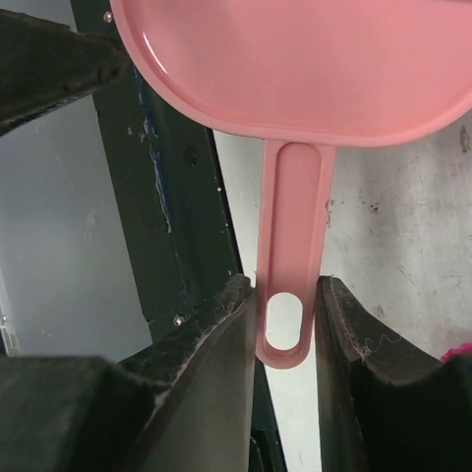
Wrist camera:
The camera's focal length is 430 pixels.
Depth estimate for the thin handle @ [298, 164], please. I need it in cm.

The camera is 13.3 centimeters from the thin handle @ [298, 164].

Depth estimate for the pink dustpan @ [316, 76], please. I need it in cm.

The camera is 12.3 centimeters from the pink dustpan @ [316, 76].

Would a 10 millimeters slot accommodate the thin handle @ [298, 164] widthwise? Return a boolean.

False

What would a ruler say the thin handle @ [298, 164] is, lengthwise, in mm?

Probably 78 millimeters.

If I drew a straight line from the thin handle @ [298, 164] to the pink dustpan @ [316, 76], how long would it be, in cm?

2.6 centimeters

